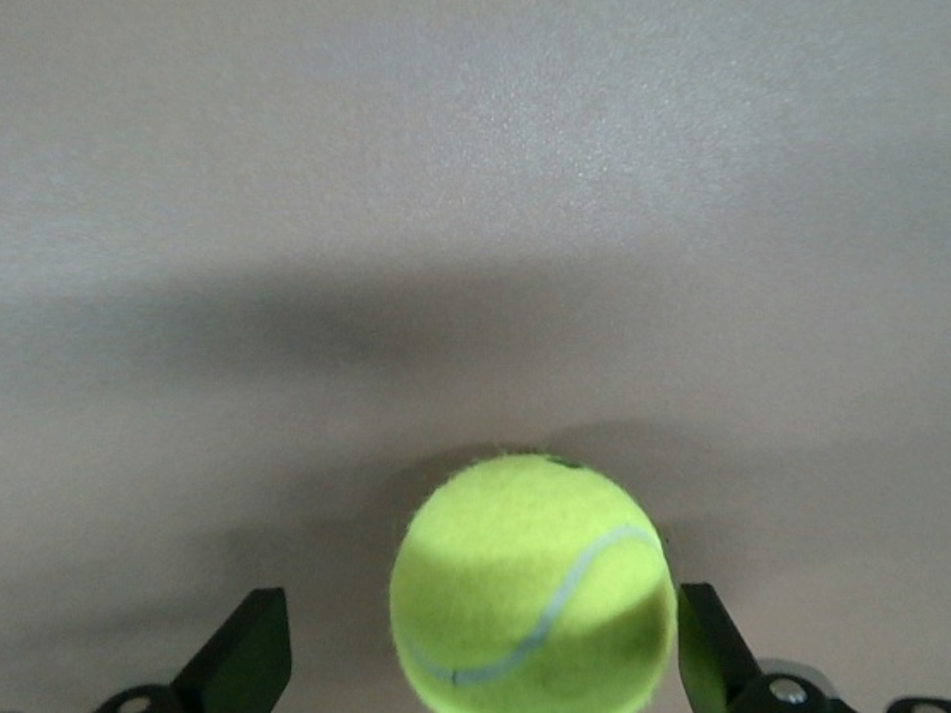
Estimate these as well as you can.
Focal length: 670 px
Q1. I need to line up with the yellow-green tennis ball. How far sideways?
A1. right: 1.2 cm

Q2. In the wrist-mounted camera's frame, is an up or a down shift needed to point at the yellow-green tennis ball?
A2. up

